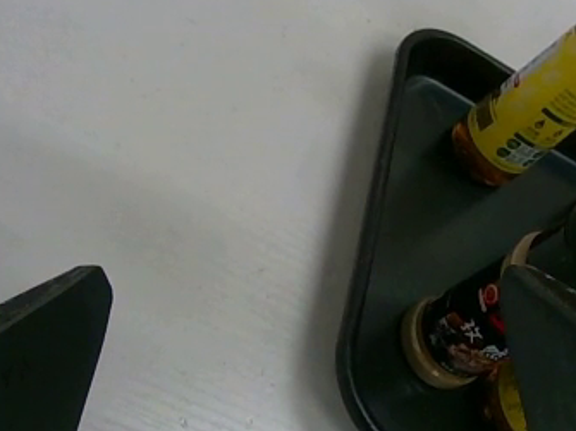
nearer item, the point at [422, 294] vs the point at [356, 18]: the point at [422, 294]
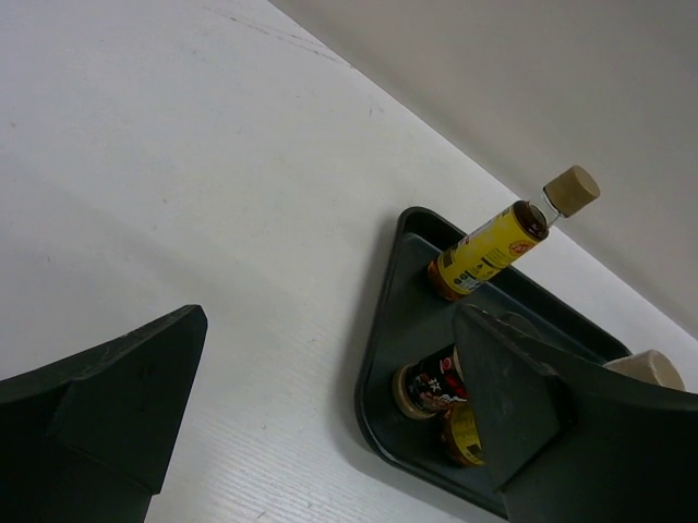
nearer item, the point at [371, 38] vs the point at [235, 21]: the point at [235, 21]
